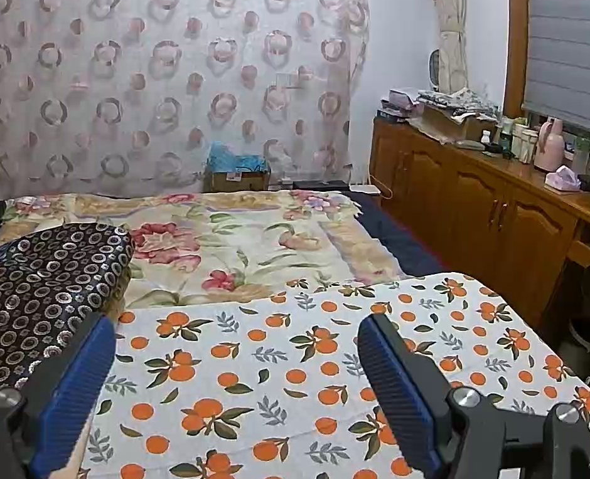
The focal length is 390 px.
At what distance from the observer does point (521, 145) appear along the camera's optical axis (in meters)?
1.583

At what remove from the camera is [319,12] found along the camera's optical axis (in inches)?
75.61

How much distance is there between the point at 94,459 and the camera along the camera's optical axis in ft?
0.854

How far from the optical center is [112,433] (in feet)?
0.952

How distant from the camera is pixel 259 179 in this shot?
1997 mm

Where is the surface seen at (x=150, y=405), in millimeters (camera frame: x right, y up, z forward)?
(-133, -163, 329)

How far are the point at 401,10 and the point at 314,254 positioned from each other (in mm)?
1834

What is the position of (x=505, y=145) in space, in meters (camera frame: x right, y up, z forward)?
(1.085, 0.447, 1.705)

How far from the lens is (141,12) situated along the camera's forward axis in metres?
1.638

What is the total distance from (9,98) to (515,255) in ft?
8.501

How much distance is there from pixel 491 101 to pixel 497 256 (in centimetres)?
89.2

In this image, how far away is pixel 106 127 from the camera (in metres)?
1.844

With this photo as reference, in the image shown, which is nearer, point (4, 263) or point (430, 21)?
point (4, 263)

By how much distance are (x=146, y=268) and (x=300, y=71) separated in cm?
153.1

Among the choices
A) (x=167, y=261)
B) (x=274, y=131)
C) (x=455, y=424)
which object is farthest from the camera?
(x=274, y=131)

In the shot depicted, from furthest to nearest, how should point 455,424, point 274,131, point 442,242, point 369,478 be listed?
point 274,131
point 442,242
point 369,478
point 455,424

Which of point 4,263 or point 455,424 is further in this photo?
point 4,263

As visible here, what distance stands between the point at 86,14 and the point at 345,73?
4.934ft

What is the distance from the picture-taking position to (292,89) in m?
2.084

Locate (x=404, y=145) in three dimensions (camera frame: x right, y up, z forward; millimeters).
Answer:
(636, 521, 2096)

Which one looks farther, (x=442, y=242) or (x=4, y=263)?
(x=442, y=242)

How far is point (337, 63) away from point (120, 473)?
7.319 ft

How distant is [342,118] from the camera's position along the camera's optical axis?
7.339 ft
